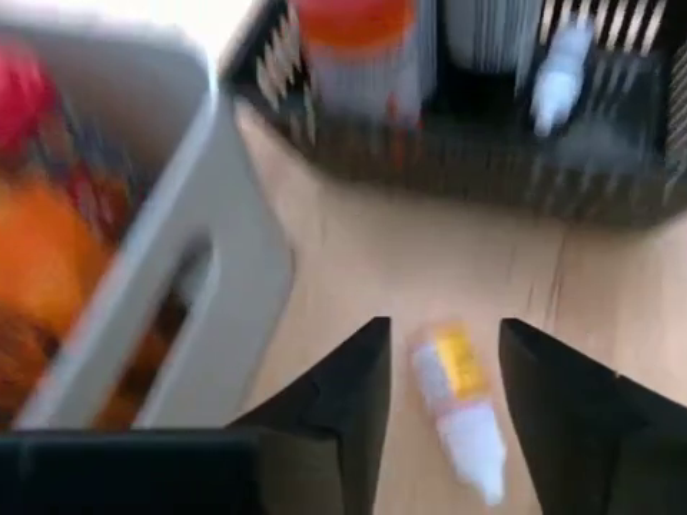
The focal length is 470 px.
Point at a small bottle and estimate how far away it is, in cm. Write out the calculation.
Position in the image: (448, 371)
Edges: (437, 426), (491, 404)
Size in the image = sqrt((491 - 437)^2 + (426 - 404)^2) = 58 px
Actual size ≈ 1.8 cm
Distance = focal length * actual size / size in the image = 470 * 1.8 / 58 = 14.6 cm
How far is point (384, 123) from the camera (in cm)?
13.9
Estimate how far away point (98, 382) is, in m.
0.088
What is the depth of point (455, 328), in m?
0.156
